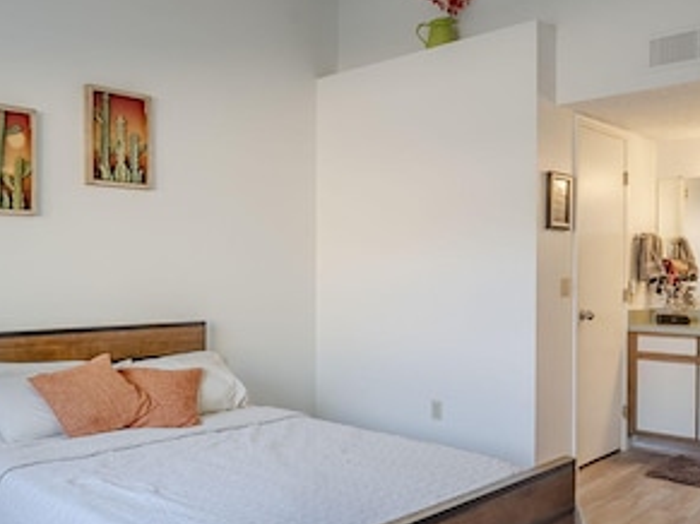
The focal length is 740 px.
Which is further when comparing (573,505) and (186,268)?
(186,268)

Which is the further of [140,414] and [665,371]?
[665,371]

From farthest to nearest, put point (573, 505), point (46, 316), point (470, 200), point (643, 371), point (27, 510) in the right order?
1. point (643, 371)
2. point (470, 200)
3. point (46, 316)
4. point (573, 505)
5. point (27, 510)

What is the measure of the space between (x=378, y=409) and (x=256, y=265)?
3.99 feet

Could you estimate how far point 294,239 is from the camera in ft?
16.3

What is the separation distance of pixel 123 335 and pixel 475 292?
1.99 m

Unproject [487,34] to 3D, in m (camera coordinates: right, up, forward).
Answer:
(0.75, 1.28, 4.29)

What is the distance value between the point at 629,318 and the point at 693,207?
0.97 meters

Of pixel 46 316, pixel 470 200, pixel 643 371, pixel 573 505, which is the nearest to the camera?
pixel 573 505

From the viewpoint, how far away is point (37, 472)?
2.55 metres

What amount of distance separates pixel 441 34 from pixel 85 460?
318cm

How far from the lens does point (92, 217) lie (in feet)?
12.6

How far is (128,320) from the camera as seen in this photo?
13.1ft

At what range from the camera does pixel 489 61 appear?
4.27m

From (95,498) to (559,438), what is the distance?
9.56 feet

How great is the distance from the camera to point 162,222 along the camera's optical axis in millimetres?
4178

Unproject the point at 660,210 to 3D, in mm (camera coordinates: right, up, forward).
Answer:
(2154, 362, 5519)

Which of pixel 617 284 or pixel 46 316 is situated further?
pixel 617 284

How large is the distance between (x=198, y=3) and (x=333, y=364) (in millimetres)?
2464

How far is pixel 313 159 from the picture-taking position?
5100mm

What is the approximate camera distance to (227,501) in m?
2.34

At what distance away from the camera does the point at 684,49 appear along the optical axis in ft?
12.7

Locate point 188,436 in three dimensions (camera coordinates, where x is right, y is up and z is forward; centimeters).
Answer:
(-71, -76, 316)
